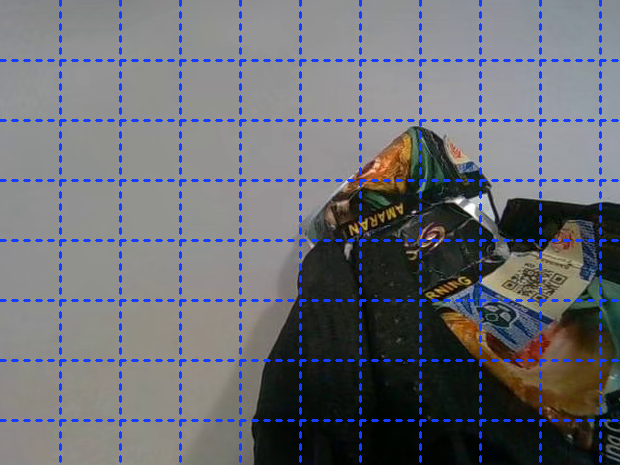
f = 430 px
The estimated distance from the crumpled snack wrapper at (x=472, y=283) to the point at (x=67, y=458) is ten centimetres.
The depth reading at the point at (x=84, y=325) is twelve centimetres.
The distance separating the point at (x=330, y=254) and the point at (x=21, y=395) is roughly nine centimetres.
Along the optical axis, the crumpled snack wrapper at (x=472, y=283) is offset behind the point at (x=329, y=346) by four centimetres.
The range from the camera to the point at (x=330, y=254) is nine centimetres.
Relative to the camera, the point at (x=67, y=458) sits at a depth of ten centimetres.
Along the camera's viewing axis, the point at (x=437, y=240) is eleven centimetres out.
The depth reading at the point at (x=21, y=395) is eleven centimetres.
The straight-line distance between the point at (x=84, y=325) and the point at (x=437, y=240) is ten centimetres.
